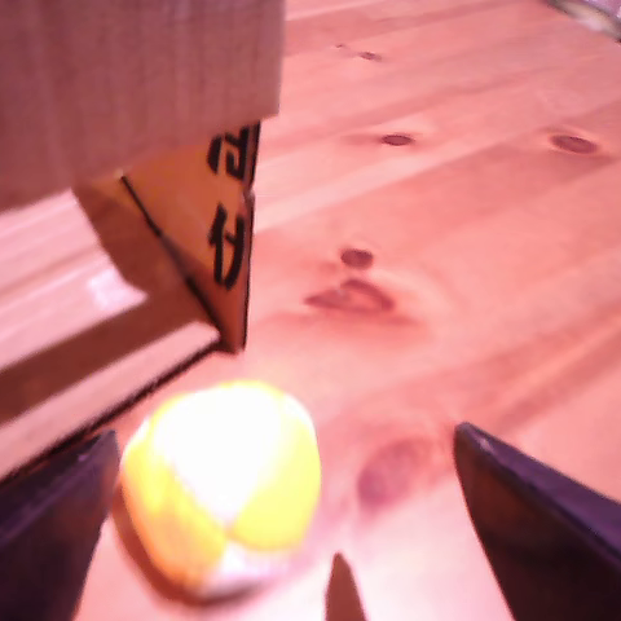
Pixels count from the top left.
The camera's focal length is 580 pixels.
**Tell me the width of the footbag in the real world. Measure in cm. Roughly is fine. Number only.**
5

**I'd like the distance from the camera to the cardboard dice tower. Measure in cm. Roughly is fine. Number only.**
13

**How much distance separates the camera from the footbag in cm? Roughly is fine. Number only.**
14

